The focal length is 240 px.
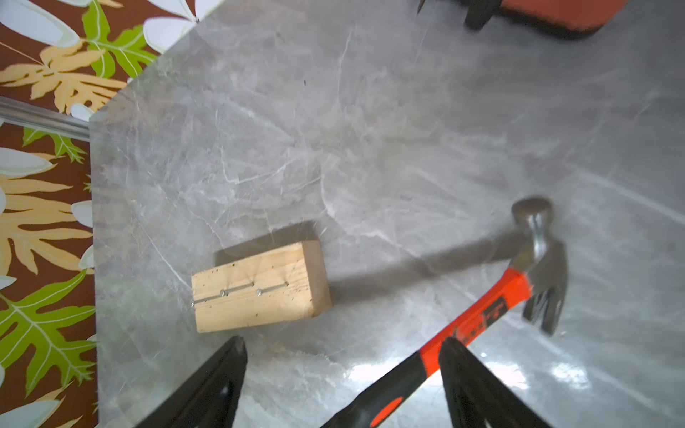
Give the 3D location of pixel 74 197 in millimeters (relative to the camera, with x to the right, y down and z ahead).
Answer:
(-681, -37, 612)

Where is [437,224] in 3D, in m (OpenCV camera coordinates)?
(0.100, 0.010, 0.247)

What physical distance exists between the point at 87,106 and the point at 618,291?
3.247ft

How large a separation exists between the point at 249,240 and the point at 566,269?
14.20 inches

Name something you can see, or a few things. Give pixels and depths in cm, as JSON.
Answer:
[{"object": "wood block", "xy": [259, 293], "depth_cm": 29.3}]

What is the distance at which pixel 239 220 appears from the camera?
0.37 metres

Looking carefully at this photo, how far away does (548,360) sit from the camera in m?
0.20

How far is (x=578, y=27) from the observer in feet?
0.60

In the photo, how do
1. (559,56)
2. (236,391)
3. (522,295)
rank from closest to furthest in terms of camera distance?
(236,391) < (522,295) < (559,56)

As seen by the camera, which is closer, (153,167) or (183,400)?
(183,400)

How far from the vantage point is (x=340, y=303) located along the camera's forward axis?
290mm

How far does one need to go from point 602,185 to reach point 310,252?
27.1 centimetres

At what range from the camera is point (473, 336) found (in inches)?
6.67

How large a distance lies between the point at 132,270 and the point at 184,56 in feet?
1.35

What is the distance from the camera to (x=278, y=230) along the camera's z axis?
336mm

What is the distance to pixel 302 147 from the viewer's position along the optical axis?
1.065 ft

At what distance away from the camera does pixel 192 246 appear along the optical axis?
41.7 cm

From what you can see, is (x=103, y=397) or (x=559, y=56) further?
(x=103, y=397)
